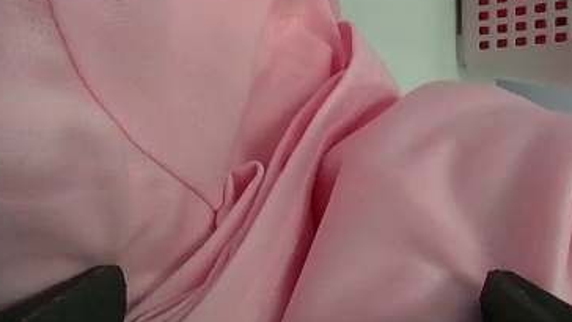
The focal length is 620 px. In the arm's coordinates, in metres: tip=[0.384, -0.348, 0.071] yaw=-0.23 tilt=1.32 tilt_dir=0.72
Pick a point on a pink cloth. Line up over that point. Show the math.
Pink cloth: at (95, 62)
Going straight down, the gripper lands at: (237, 279)
Error right in the image ≈ -0.037 m
Error up in the image ≈ 0.048 m
Image right, in the arm's axes = (cos(yaw), sin(yaw)) = (cos(-0.23), sin(-0.23)) = (0.974, -0.228)
Image up, in the arm's axes = (-sin(yaw), cos(yaw)) = (0.228, 0.974)
Move = error right × image right + error up × image up = -0.037 × (0.974, -0.228) + 0.048 × (0.228, 0.974) = (-0.025, 0.055) m
Goal = tip + move = (0.384, -0.348) + (-0.025, 0.055) = (0.359, -0.293) m
Length of the move = √((-0.025)² + 0.055²) = 0.060 m
Lined up before the move (within 0.02 m)? 0.060 ≥ 0.02, so no
